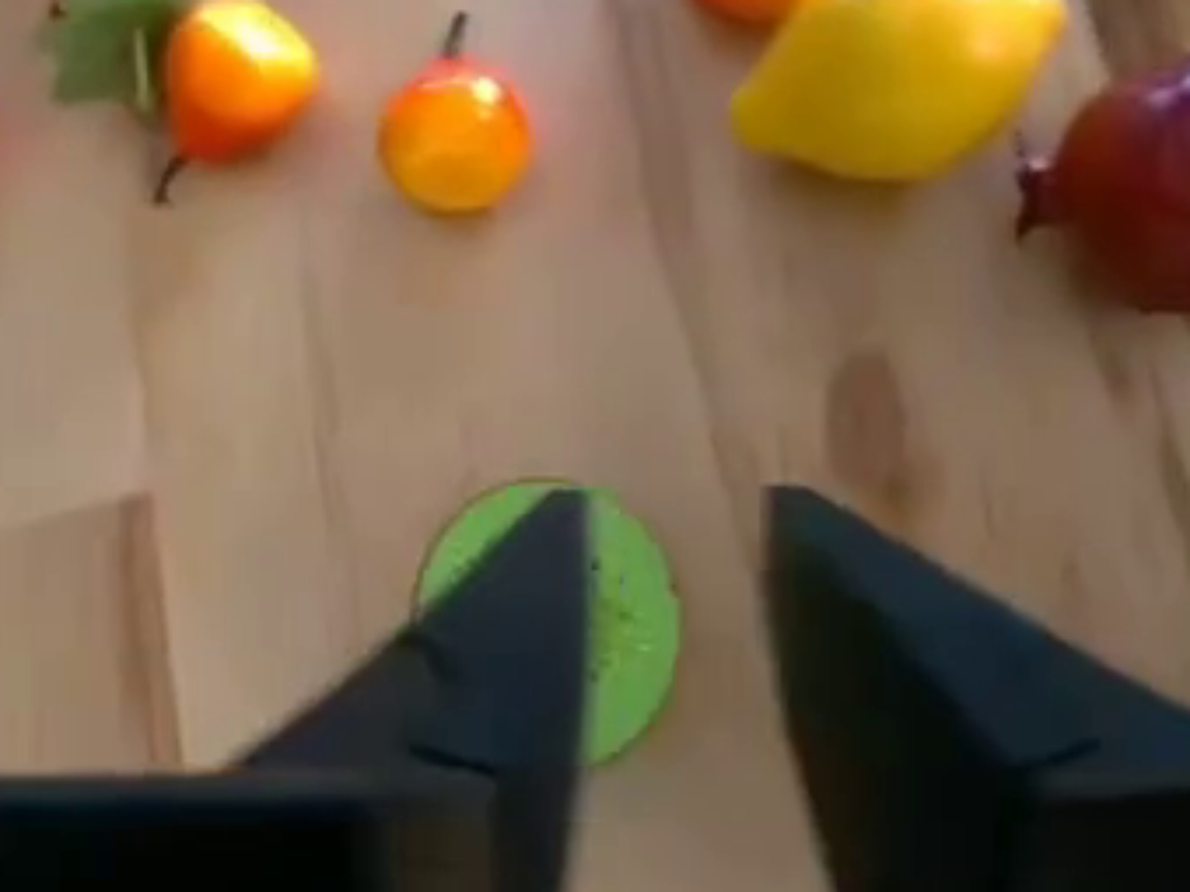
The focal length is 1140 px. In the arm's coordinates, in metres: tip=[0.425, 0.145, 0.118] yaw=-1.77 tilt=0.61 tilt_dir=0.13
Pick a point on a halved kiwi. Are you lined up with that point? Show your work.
Halved kiwi: pixel (631, 627)
Spot straight below the gripper: (773, 552)
Offset right in the picture ~ -0.023 m
Offset up in the picture ~ -0.014 m
Picture right, in the arm's axes = (cos(yaw), sin(yaw)) = (cos(-1.77), sin(-1.77)) = (-0.198, -0.980)
Picture up, in the arm's axes = (-sin(yaw), cos(yaw)) = (0.980, -0.198)
Move = offset right * picture right + offset up * picture up = -0.023 * (-0.198, -0.980) + (-0.014) * (0.980, -0.198) = (-0.009, 0.025) m
Goal = tip + move = (0.425, 0.145) + (-0.009, 0.025) = (0.416, 0.170) m
Distance to move = sqrt((-0.009)**2 + 0.025**2) = 0.027 m
Lined up (within 0.02 m)? 0.027 >= 0.02, so no
